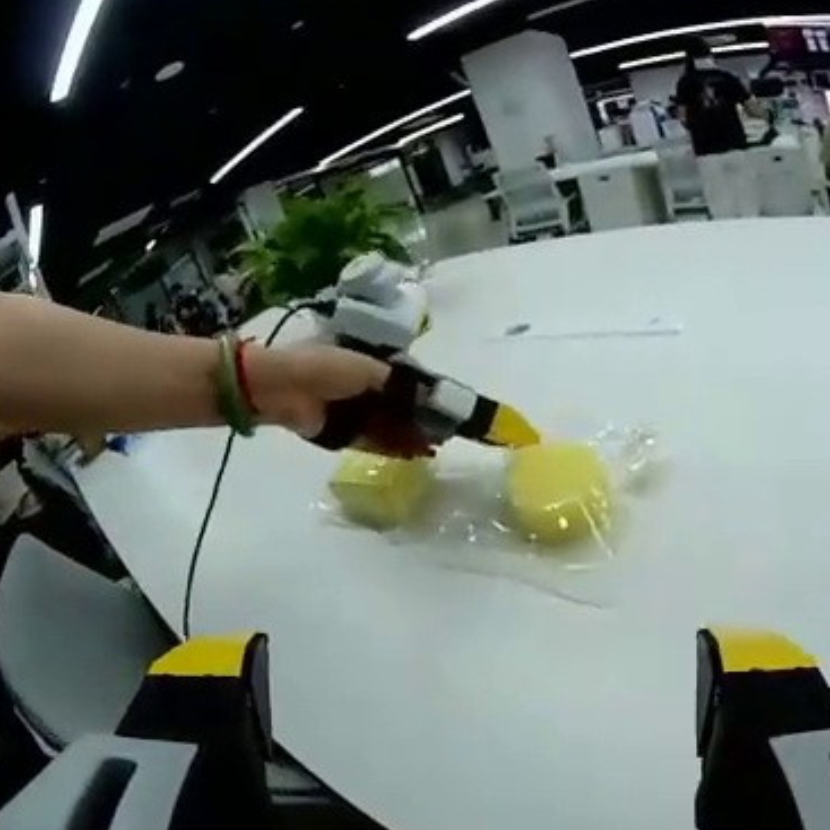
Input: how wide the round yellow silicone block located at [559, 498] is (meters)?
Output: Somewhere near 0.072 meters.
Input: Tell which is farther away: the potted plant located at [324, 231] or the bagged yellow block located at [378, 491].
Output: The potted plant is further.
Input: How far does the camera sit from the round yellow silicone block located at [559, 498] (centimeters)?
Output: The camera is 31.7 centimeters from the round yellow silicone block located at [559, 498].
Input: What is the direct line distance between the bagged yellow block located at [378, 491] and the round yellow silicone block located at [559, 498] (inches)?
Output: My estimate is 6.5 inches.
